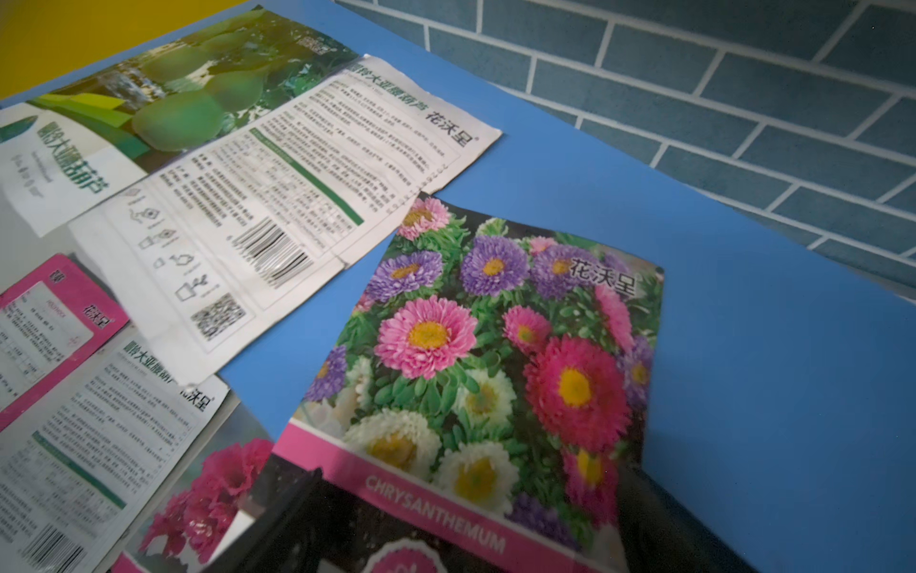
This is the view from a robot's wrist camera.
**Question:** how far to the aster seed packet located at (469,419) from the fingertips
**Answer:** 0.017 m

